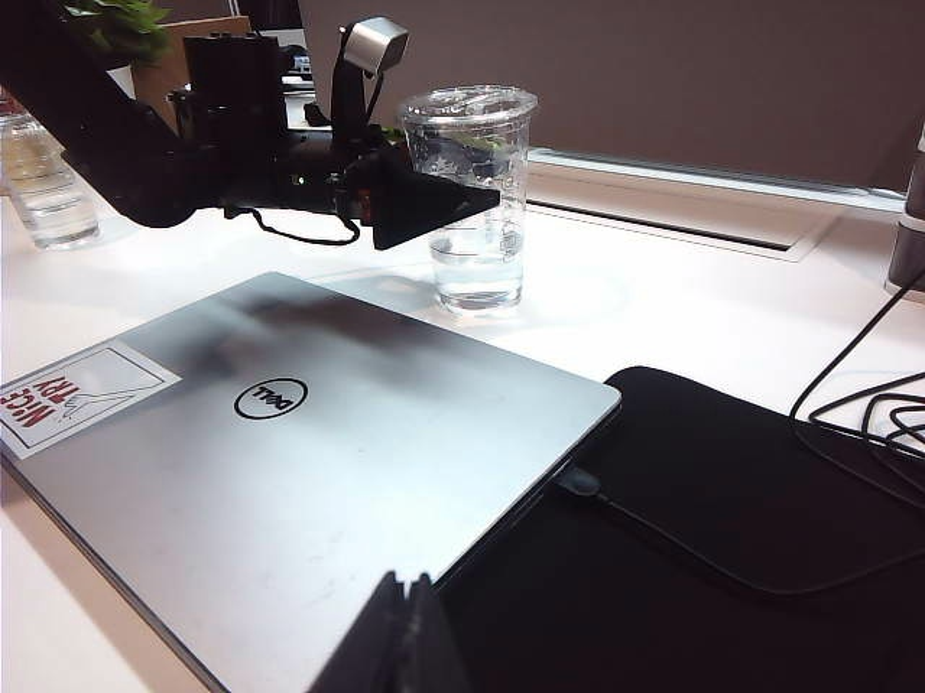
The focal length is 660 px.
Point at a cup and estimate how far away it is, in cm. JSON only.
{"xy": [467, 133], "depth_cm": 39.2}
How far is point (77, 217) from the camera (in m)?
0.676
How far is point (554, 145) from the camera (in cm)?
80.9
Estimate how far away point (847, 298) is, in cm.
46.3
